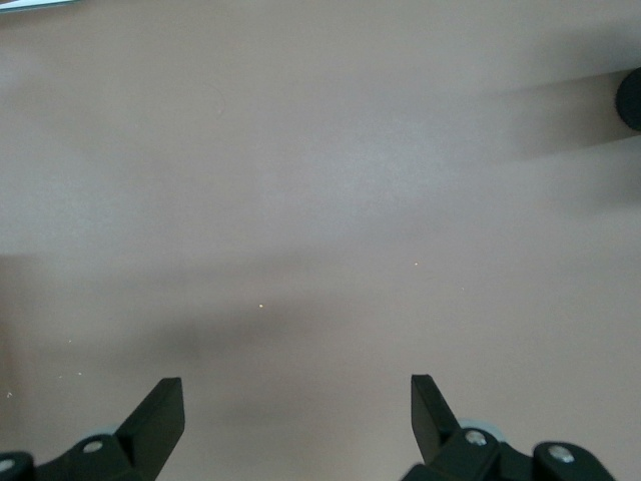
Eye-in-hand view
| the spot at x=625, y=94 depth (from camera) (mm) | 554 |
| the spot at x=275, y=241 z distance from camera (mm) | 593 |
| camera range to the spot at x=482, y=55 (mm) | 562 |
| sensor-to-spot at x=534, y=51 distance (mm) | 560 |
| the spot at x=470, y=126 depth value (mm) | 572 |
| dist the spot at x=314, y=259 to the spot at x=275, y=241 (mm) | 66 |
